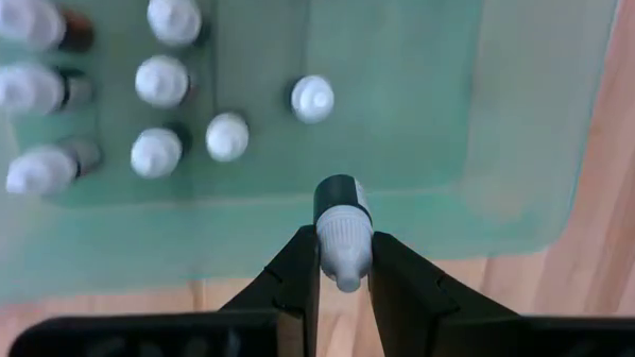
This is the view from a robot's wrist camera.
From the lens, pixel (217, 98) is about 0.17 m away.
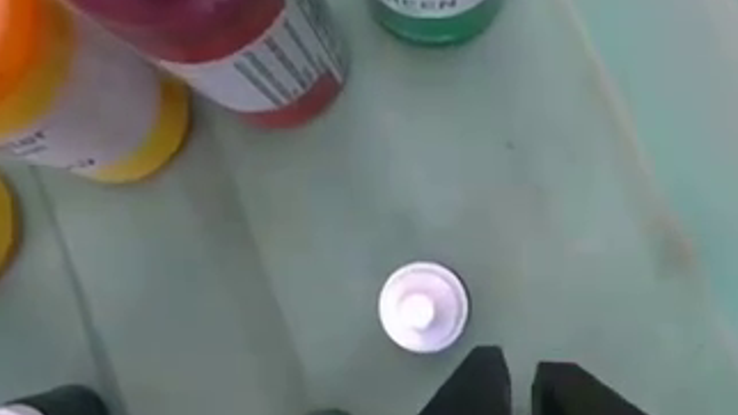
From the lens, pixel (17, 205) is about 0.19 m away.
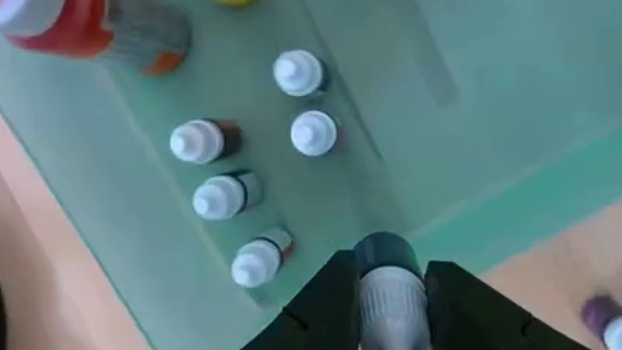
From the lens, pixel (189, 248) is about 0.24 m away.
